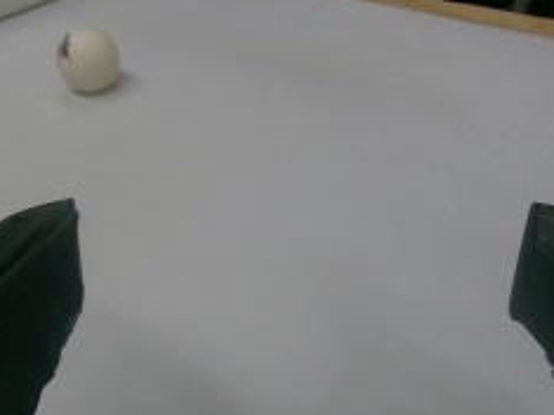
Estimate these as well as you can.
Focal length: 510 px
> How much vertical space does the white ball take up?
I'd say 0.038 m.
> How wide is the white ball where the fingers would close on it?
0.037 m wide.
